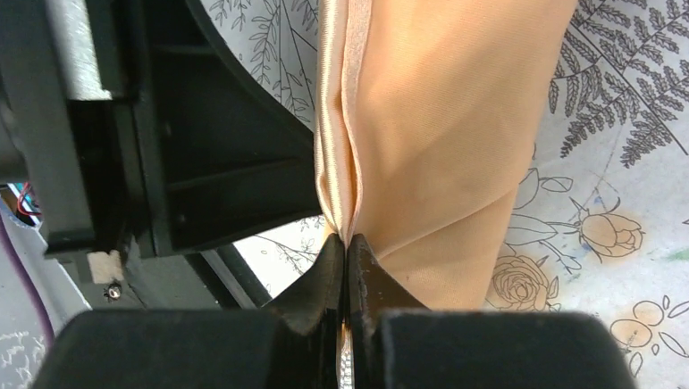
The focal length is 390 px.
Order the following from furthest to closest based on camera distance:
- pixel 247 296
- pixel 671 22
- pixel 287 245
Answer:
1. pixel 247 296
2. pixel 287 245
3. pixel 671 22

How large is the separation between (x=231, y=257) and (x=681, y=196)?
206 mm

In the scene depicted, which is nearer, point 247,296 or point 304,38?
point 304,38

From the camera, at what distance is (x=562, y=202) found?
13.9 cm

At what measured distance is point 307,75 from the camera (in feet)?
0.559

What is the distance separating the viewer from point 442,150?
0.130m

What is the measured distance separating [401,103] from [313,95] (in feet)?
0.184

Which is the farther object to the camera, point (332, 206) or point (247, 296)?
point (247, 296)

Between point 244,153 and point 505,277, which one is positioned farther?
point 505,277

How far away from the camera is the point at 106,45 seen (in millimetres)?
86

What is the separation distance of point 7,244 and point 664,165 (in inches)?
17.15

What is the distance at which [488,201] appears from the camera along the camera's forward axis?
0.133 metres

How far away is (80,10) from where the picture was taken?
0.082 metres

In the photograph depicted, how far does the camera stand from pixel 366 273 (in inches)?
3.92

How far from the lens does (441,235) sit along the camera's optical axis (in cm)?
14.0

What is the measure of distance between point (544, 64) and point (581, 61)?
0.051 ft

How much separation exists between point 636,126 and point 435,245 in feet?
0.251

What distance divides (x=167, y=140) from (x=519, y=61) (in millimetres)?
110

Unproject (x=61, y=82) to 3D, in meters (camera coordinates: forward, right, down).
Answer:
(0.085, -0.062, -0.025)

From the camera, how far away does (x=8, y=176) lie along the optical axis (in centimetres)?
10.1

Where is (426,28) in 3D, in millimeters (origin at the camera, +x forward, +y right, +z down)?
(122, 26, -53)

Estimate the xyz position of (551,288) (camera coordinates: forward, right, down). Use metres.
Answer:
(0.148, 0.081, 0.037)

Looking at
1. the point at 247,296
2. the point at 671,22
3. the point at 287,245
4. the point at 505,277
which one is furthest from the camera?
the point at 247,296
